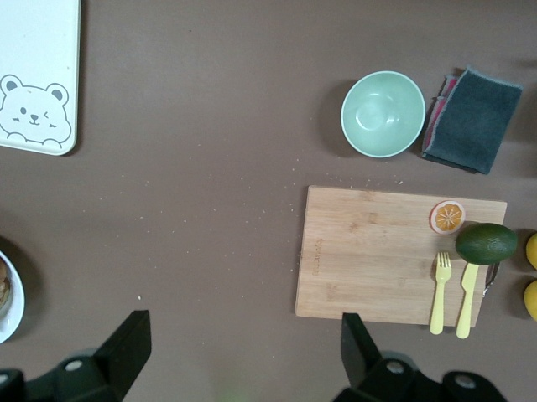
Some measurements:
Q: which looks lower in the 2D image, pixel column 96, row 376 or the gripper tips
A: pixel column 96, row 376
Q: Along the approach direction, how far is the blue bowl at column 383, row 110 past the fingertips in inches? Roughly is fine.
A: 14 inches
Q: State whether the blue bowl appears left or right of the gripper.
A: right
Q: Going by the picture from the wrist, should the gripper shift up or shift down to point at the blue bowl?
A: up
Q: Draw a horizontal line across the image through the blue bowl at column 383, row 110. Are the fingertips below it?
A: yes
